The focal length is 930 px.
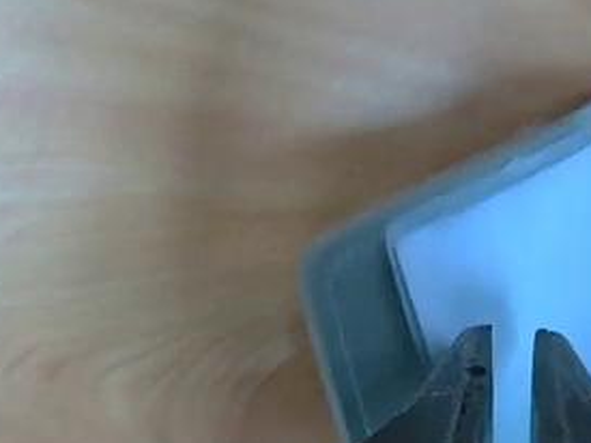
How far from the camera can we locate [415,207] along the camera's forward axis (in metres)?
0.155

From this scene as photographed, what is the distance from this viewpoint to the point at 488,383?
4.70 inches

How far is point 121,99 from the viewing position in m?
0.159

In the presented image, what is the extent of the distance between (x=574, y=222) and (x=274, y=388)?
2.46 inches

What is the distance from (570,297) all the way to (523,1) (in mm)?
55

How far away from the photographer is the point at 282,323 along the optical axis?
0.564 ft

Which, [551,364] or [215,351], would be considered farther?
[215,351]

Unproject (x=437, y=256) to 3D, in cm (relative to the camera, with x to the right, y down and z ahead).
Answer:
(2.3, 0.6, 15.2)

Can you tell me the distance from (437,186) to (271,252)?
0.103 feet

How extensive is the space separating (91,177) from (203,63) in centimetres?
2.6

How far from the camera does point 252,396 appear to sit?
0.174 m

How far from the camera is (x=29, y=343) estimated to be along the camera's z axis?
0.543 feet

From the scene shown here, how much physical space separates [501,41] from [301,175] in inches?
1.71

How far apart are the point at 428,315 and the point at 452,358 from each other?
0.028m

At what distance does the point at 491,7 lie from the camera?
6.49 inches

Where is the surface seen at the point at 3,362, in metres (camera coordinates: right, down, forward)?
(-0.046, 0.023, 0.165)

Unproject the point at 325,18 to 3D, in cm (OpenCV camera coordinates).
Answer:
(0.6, -3.4, 16.1)

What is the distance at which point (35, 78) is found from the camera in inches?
6.15

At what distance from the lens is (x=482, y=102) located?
169mm
